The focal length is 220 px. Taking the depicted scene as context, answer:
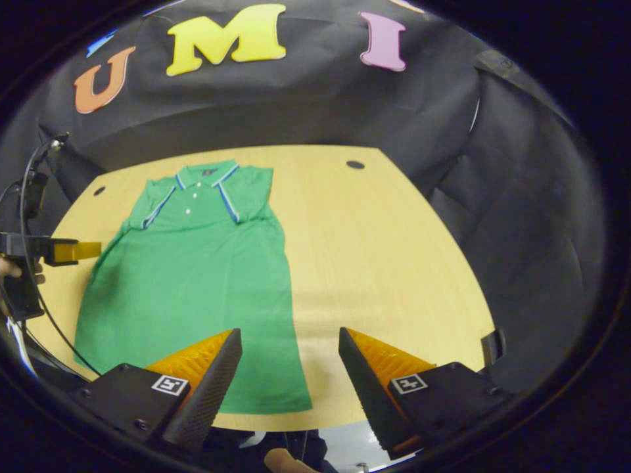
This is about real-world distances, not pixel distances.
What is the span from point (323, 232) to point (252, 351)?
244 mm

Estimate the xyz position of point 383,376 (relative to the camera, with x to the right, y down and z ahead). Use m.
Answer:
(0.037, 0.078, 0.080)

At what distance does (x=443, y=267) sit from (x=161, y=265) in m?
0.493

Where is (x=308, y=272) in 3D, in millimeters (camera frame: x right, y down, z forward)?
(-10, 61, 309)

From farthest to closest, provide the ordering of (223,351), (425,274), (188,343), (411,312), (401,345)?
(425,274), (411,312), (401,345), (188,343), (223,351)

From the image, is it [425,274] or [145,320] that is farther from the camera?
[425,274]

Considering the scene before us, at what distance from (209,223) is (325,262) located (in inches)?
8.85

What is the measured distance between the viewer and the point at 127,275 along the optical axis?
0.244m

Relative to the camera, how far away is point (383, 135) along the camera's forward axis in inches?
25.40

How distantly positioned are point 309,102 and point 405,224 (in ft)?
1.590

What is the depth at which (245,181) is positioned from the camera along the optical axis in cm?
46.8

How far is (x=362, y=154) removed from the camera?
2.158 feet

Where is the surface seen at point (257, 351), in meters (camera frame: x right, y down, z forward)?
(-0.066, 0.160, 0.216)

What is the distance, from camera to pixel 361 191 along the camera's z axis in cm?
48.4

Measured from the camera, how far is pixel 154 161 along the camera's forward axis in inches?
21.46

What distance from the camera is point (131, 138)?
42.8 centimetres

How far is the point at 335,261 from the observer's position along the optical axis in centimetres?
32.9

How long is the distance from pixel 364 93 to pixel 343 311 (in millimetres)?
675

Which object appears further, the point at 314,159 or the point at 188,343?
the point at 314,159

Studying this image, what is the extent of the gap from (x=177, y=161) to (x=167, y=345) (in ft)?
2.087

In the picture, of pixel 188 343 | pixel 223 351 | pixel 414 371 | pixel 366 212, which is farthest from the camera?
pixel 366 212

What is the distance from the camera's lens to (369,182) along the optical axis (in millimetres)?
517
